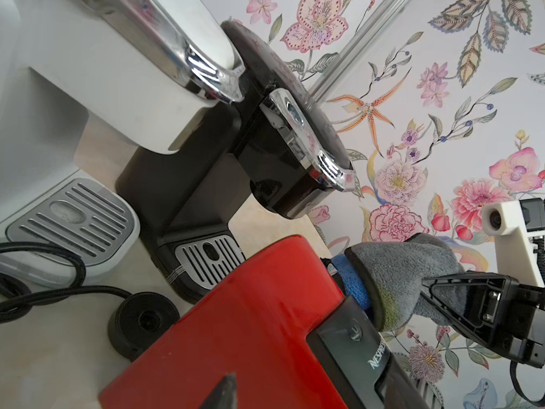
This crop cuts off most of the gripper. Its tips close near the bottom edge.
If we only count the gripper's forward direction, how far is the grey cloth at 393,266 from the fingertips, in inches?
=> 6.2
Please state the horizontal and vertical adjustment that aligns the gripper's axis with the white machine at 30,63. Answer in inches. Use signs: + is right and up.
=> (-6.4, 3.9)
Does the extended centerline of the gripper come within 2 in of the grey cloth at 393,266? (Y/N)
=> N
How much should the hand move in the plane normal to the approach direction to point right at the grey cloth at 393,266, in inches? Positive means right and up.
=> (3.0, -2.1)
